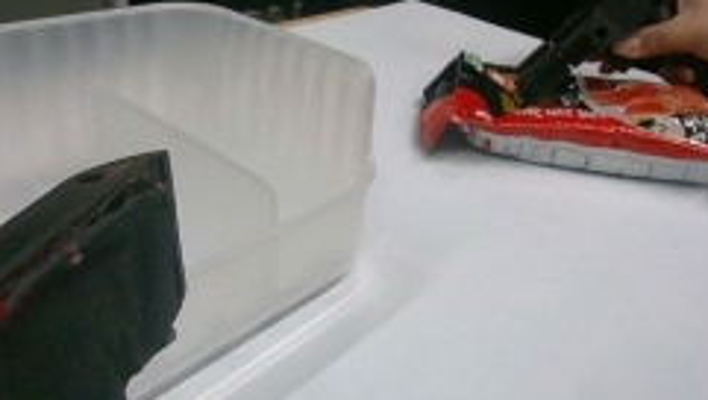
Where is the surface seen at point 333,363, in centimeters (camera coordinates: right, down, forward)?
(-0.7, 6.2, 25.1)

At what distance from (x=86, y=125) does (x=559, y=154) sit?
0.871ft

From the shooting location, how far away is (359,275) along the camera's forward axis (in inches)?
11.71

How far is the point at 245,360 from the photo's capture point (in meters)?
0.250

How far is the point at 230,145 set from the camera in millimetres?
335

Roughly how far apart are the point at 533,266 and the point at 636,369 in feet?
0.239

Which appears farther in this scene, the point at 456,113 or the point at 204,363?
the point at 456,113

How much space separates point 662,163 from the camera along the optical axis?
0.379 meters

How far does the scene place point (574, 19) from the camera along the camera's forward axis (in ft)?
1.574

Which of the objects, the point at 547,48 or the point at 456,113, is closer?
the point at 456,113

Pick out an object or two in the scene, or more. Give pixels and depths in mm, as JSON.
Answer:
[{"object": "packet", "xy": [603, 119], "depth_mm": 394}]

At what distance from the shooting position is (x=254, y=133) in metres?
0.321

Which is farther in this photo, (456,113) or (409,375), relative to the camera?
(456,113)

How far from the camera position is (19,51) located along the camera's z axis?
283mm

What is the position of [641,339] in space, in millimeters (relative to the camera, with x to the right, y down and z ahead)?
(125, 61, 268)

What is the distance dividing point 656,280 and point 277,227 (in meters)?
0.193

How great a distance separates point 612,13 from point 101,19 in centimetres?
32.0

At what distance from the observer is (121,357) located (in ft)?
0.266
